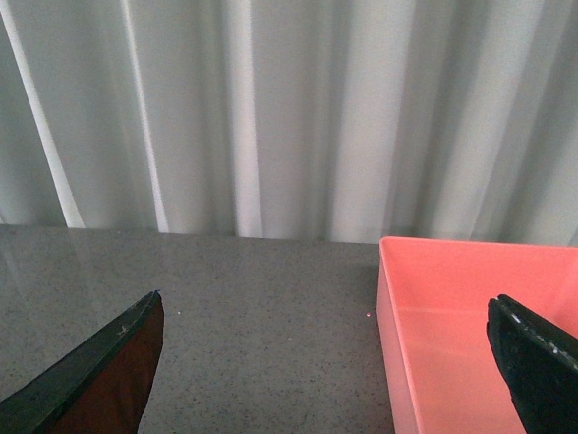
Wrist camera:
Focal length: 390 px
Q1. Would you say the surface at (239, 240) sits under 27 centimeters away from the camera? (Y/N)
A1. N.

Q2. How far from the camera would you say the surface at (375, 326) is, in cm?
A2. 48.3 centimeters.

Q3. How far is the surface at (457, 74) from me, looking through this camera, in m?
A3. 0.530 meters.

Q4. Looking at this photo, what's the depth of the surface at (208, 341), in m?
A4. 0.461 meters.

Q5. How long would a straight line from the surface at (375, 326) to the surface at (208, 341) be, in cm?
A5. 20.2 centimeters.

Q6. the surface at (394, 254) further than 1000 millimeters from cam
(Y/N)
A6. N.

